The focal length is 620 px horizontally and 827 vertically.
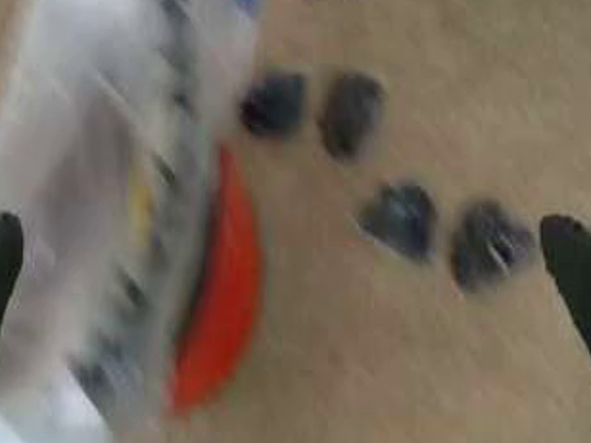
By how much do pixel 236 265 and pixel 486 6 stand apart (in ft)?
0.881

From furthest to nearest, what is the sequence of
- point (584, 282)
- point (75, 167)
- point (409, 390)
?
point (409, 390) > point (75, 167) > point (584, 282)

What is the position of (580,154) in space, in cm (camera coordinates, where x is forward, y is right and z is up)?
(50.3, 21.4, 3.8)

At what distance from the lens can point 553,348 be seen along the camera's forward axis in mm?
478

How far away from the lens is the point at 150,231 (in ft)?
0.863

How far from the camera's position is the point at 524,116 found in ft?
1.691

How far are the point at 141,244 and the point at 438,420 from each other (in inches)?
11.65

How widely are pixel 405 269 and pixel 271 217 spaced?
0.113 m

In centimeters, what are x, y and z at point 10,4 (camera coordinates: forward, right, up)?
(61.7, -29.7, 17.0)

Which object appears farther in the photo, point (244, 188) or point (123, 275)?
point (244, 188)

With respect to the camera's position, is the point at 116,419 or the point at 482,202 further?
the point at 482,202

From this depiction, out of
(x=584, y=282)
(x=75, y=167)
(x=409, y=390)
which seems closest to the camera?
(x=584, y=282)

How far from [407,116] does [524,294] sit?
0.138 metres

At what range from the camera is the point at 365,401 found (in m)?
0.488

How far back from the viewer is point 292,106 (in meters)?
0.546

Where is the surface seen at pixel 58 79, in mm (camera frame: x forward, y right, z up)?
(242, -96, 43)

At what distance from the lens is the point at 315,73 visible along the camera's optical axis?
1.804 feet

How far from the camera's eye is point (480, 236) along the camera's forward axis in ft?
1.643

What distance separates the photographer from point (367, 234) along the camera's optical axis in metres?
0.514

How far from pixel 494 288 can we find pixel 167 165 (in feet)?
1.012

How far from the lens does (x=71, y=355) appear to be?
243mm

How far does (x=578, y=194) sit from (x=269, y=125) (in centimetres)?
24.4

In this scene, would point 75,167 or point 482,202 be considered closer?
point 75,167
